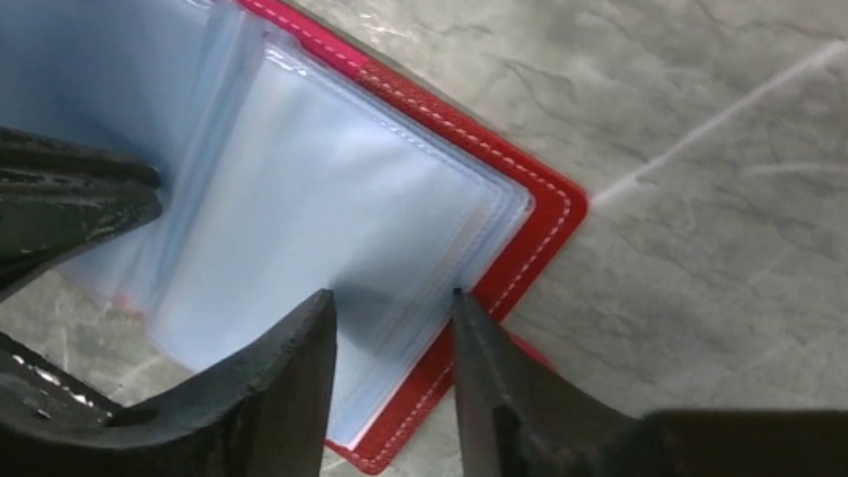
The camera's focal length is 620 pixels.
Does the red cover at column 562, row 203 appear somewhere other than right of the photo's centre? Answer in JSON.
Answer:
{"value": "no"}
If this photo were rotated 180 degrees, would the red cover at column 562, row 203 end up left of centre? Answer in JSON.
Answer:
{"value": "yes"}
